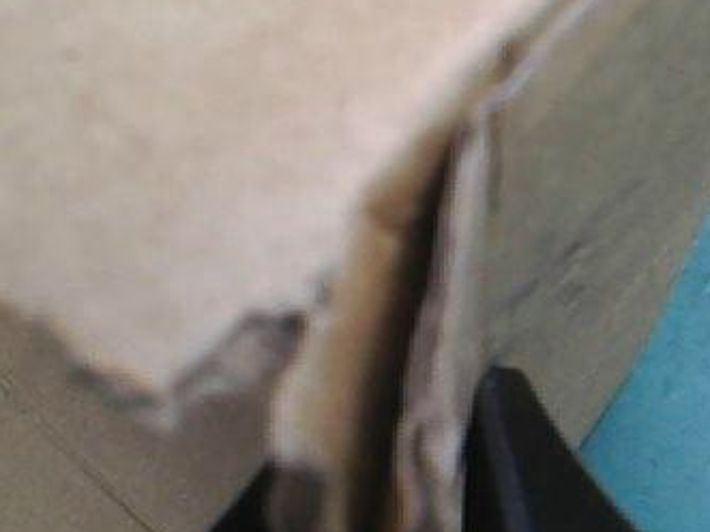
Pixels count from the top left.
### For this image, is pixel (535, 453) less than 2 in away from the camera? Write 1 for yes and 0 for no.
0

### Estimate the distance from the camera to pixel (543, 479).
3.7 in

### distance camera pixel (279, 483)
3.6 in

